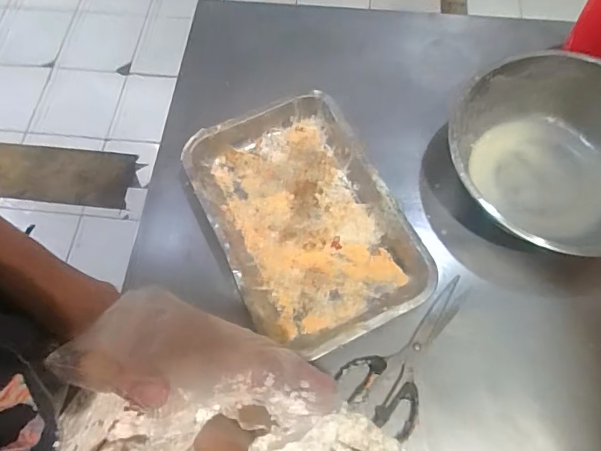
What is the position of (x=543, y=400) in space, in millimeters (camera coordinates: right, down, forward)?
(251, 181, 463)

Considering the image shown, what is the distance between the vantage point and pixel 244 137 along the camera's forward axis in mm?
576

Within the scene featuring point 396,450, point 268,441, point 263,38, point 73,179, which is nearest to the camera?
point 268,441

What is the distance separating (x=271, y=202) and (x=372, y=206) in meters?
0.12

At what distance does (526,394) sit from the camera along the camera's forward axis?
46.7cm

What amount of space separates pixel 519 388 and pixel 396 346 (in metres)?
0.13

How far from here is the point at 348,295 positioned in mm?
508

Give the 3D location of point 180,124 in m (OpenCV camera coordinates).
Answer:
(-0.160, -0.136, 0.599)

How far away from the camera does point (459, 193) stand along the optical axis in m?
0.55

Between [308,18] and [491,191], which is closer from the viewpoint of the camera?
[491,191]

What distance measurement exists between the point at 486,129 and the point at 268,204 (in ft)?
0.98

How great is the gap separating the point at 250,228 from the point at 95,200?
3.766 ft

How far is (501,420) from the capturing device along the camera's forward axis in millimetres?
460

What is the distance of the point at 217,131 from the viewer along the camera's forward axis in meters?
0.56

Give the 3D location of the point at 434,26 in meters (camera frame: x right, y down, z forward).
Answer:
(0.195, -0.290, 0.653)

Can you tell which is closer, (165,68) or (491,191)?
(491,191)

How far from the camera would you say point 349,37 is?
0.67 meters

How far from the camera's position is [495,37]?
0.63 metres

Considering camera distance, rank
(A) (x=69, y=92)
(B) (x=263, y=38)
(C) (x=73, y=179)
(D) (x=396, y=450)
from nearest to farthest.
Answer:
(D) (x=396, y=450)
(B) (x=263, y=38)
(C) (x=73, y=179)
(A) (x=69, y=92)

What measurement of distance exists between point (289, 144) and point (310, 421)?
0.40 metres

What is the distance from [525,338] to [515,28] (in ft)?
1.40

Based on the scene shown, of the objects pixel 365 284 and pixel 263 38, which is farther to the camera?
pixel 263 38

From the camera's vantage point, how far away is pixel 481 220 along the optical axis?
0.54 m
